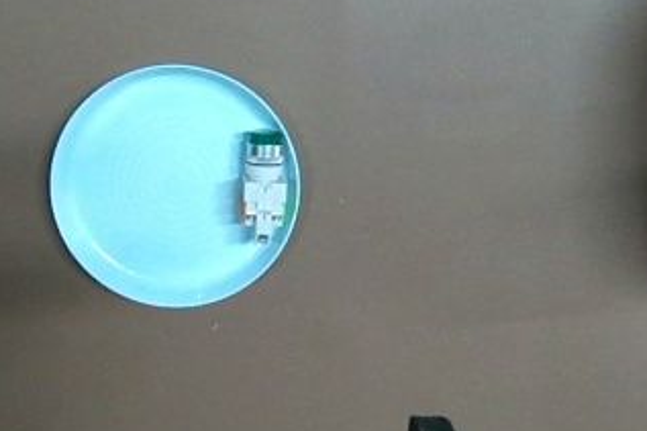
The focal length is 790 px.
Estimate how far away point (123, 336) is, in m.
0.622
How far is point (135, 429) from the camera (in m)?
0.637
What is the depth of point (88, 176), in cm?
59.4
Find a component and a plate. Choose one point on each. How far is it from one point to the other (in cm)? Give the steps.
Component: pixel (266, 193), depth: about 56.9 cm
Plate: pixel (150, 201), depth: about 60.0 cm
Gap across the image: about 8.7 cm
Depth gap = 60.0 - 56.9 = 3.1 cm
Straight-line distance = sqrt(gap across the image^2 + depth gap^2) = sqrt(8.7^2 + 3.1^2) = 9.2 cm
